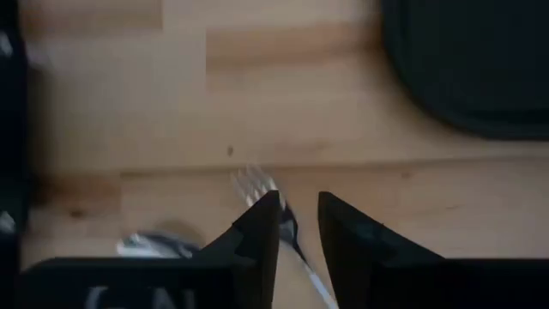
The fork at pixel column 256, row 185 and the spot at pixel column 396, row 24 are 13 centimeters apart.
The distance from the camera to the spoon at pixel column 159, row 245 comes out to 18 centimeters.
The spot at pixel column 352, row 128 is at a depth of 18 centimeters.
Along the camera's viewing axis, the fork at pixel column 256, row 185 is 18 centimeters out.
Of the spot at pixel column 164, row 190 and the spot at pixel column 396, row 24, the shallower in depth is the spot at pixel column 396, row 24.
